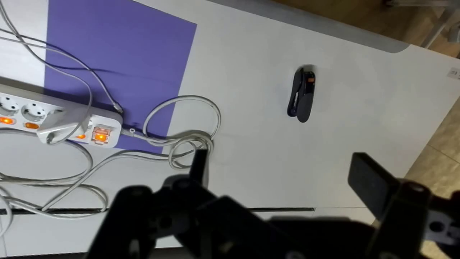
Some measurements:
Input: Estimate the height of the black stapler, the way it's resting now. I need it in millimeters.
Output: 55
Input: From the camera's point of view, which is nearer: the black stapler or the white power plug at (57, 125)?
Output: white power plug
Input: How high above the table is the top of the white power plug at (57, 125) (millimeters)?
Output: 120
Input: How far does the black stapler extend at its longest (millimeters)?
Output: 134
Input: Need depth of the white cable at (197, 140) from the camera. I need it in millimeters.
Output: 650
